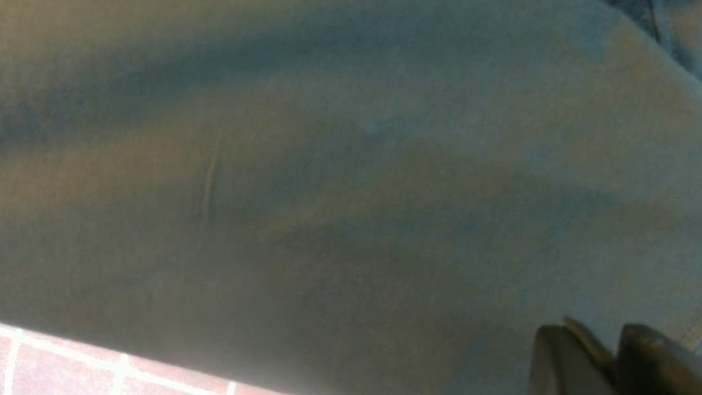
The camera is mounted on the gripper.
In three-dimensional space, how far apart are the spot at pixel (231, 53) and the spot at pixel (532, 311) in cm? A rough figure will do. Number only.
15
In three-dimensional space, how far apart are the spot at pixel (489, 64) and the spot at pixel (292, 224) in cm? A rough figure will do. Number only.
10
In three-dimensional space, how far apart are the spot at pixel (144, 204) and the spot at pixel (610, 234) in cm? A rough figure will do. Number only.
18
